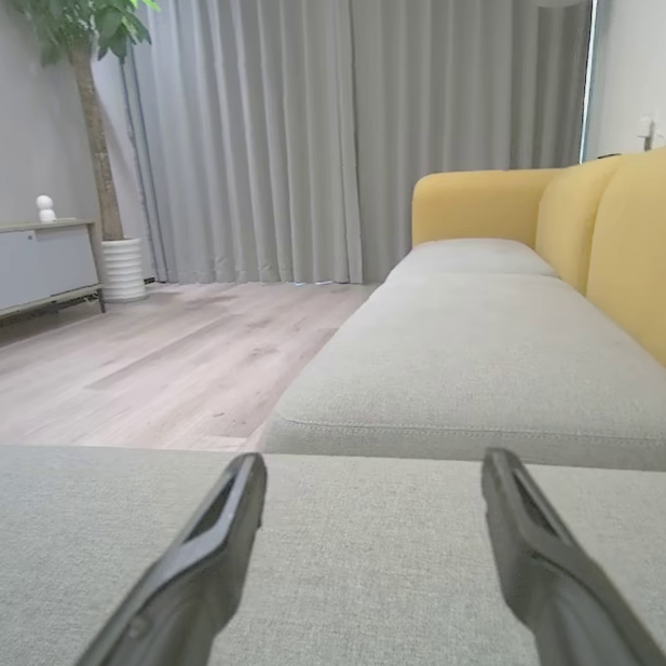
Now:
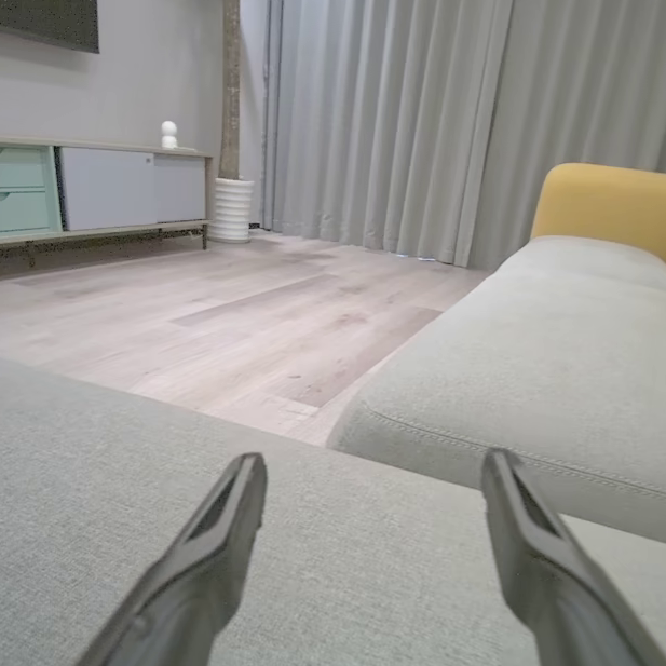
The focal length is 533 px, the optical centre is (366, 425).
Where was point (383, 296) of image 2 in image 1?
[289, 324]
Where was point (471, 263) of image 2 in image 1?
[366, 279]
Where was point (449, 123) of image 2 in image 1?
[317, 154]
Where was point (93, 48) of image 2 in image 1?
out of view
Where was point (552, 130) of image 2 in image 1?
[411, 147]
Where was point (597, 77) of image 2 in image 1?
[441, 93]
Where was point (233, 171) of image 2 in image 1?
[117, 231]
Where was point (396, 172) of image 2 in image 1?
[278, 207]
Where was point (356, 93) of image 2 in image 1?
[224, 140]
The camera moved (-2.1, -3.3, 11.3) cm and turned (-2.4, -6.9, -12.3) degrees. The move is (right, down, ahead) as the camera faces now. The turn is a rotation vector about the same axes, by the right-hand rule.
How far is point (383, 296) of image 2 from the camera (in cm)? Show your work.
Same point in image 1: (289, 324)
Lens distortion: small
Without the rotation = (289, 324) rotated by (2.4, 6.9, 12.3) degrees = (378, 294)
Shift in x = 378 - 383 = -5 px, too small to triangulate
Depth ~ 242.2 cm
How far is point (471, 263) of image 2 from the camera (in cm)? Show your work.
Same point in image 1: (366, 279)
Lens distortion: small
Without the rotation = (366, 279) rotated by (2.4, 6.9, 12.3) degrees = (465, 264)
Shift in x = 465 - 471 = -6 px, too small to triangulate
Depth ~ 348.1 cm
